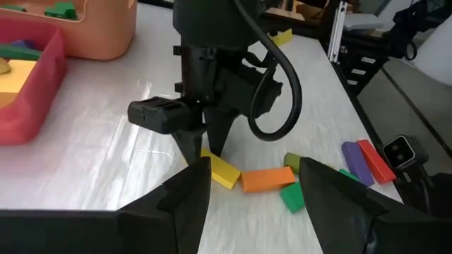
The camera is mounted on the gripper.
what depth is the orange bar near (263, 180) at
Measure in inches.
11.7 in
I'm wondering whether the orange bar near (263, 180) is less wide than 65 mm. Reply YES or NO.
YES
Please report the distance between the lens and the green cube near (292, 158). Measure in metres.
0.332 m
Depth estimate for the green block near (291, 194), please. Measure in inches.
11.6 in
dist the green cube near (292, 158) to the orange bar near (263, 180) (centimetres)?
6.4 cm
